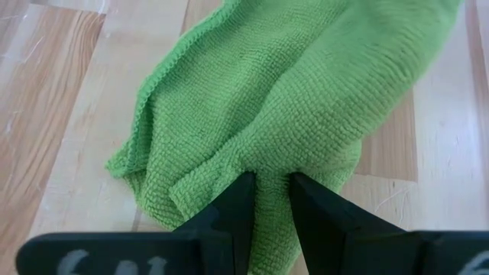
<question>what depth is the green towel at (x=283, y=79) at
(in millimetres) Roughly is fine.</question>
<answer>110 millimetres.</answer>
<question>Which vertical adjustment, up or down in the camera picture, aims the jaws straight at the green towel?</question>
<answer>Up.</answer>
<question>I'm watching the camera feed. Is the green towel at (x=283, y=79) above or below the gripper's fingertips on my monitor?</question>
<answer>Above.</answer>
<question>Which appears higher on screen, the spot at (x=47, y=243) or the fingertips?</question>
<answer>The fingertips.</answer>
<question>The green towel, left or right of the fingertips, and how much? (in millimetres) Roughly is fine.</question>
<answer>Right by 6 millimetres.</answer>
